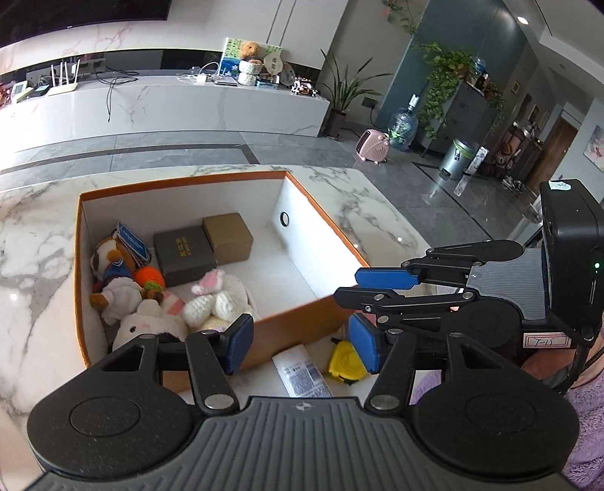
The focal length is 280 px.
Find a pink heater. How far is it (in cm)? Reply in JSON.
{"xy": [374, 151], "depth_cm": 195.0}
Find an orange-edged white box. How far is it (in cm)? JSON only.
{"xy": [177, 182], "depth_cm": 32.0}
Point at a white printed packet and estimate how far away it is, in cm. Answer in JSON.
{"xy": [302, 372], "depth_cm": 29.4}
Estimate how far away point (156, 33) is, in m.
1.136
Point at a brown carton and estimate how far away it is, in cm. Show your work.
Location: (228, 238)
Opposite edges: (220, 214), (240, 261)
Span in the image = √((240 − 220)² + (261 − 214)²) = 51 px
Real span ≈ 7.4 cm
Depth = focal length × real span ÷ span in the image = 280 × 7.4 ÷ 51 = 40.6 cm
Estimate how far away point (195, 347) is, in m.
0.090
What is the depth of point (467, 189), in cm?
258.8
